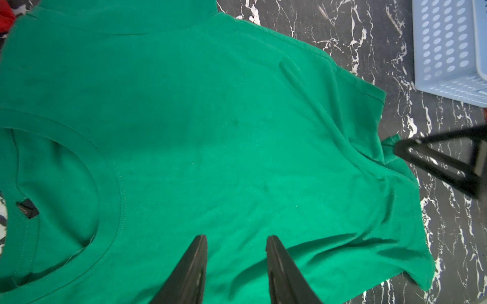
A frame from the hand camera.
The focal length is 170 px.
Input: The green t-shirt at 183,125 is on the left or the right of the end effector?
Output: It's left for the green t-shirt at 183,125.
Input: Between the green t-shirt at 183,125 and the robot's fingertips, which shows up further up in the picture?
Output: In the picture, the green t-shirt at 183,125 appears further up.
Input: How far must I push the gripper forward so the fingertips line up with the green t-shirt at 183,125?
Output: Around 14.0 cm forward.
